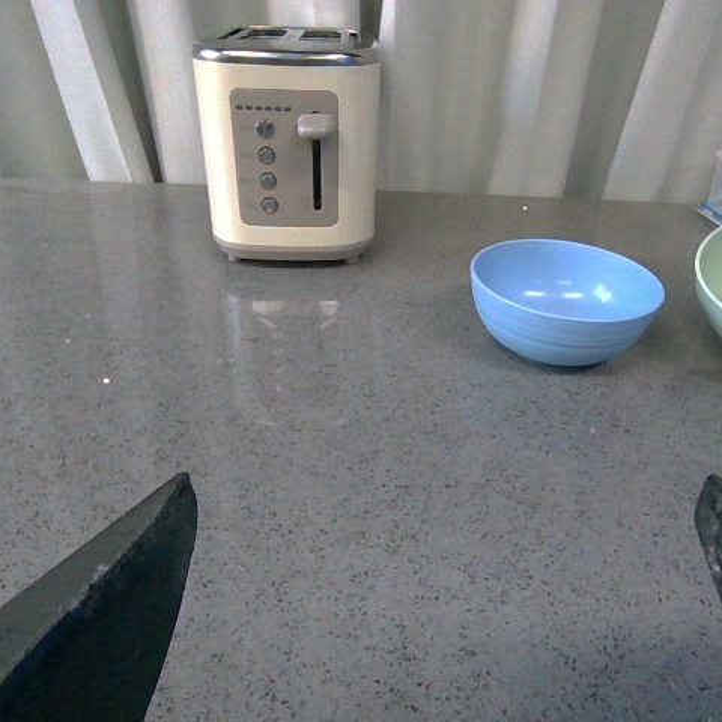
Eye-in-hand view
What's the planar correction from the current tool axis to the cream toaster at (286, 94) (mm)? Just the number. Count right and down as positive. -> [-85, -22]
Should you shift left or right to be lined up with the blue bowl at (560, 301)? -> right
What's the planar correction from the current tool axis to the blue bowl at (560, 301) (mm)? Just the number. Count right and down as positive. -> [135, 127]
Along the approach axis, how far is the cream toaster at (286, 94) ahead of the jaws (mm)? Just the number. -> 436
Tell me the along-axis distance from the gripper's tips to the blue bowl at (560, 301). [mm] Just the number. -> 374
